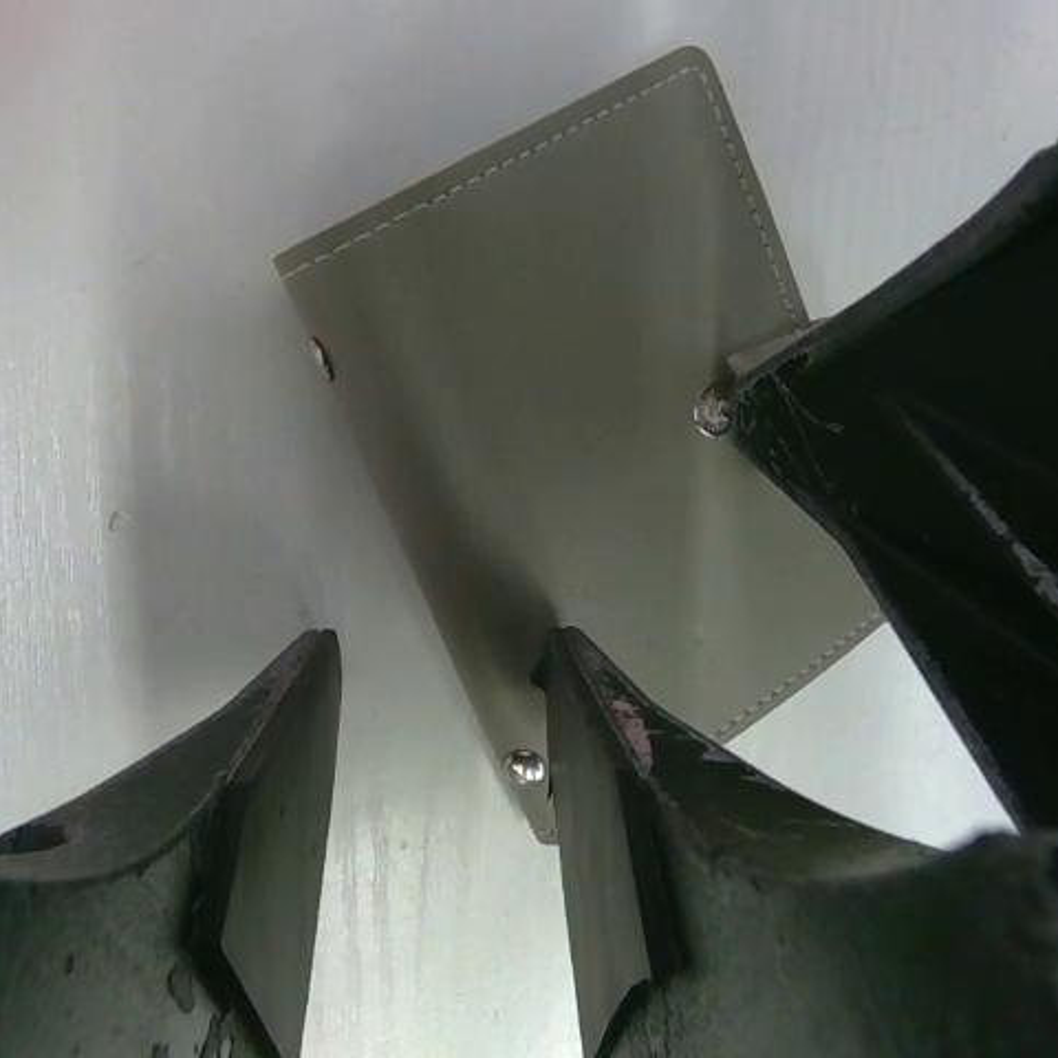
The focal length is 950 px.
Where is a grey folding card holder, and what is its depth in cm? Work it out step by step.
Position in the image: (532, 303)
Edges: (487, 148), (744, 726)
Apparent size = √((744 - 487)² + (726 - 148)²) = 633 px
True size ≈ 11.2 cm
Depth = focal length × true size / apparent size = 950 × 11.2 / 633 = 16.8 cm
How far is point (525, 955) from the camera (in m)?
0.172
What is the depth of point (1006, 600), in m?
0.098
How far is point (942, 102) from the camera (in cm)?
17.9
